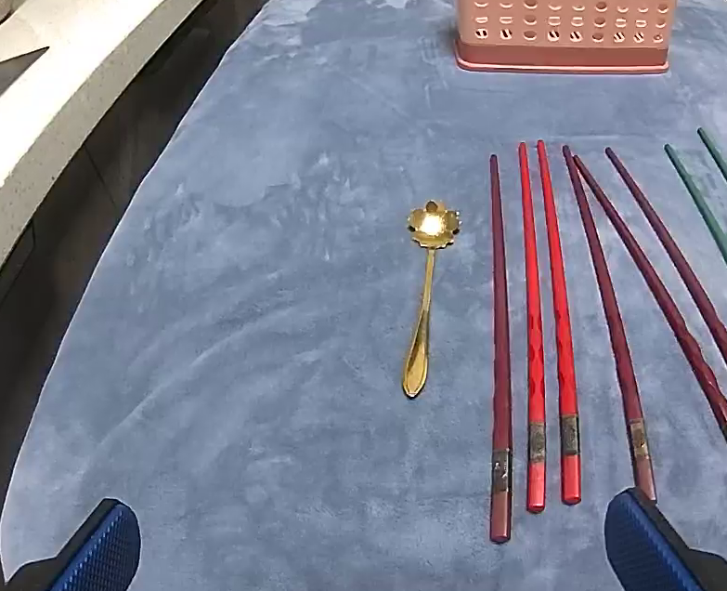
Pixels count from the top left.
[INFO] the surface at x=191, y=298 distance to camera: 32cm
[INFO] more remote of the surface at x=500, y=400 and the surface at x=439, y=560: The surface at x=500, y=400
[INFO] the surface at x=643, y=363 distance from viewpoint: 25cm
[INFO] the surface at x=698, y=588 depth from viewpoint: 7cm
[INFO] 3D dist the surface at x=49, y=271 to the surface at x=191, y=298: 16cm
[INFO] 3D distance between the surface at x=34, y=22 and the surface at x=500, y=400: 70cm
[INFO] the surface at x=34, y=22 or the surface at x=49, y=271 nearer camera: The surface at x=49, y=271
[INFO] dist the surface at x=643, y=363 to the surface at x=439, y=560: 14cm
